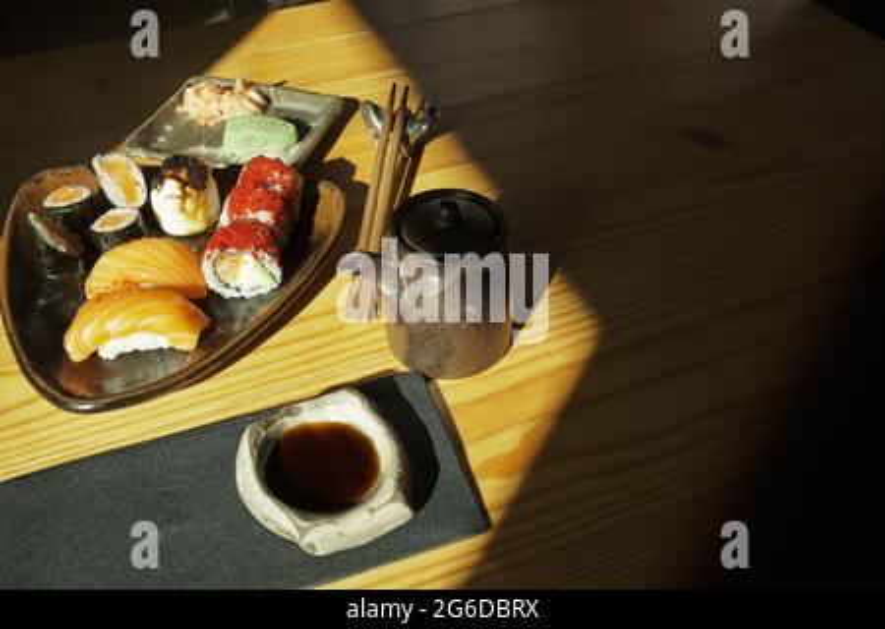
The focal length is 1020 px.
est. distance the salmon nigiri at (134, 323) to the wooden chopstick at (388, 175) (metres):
0.19
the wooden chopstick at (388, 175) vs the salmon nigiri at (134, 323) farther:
wooden chopstick
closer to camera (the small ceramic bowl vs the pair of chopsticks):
small ceramic bowl
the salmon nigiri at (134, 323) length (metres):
0.08
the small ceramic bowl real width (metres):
0.09
